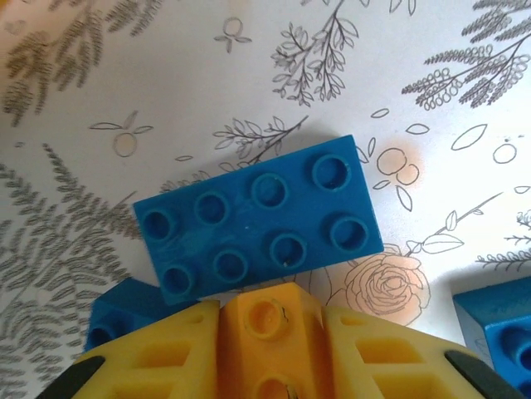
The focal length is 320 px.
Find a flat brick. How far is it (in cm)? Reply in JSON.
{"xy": [257, 220], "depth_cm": 8.6}
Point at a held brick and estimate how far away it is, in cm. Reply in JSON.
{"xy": [268, 353], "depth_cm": 7.3}
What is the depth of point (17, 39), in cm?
11.0
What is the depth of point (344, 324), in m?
0.078
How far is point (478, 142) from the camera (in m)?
0.095
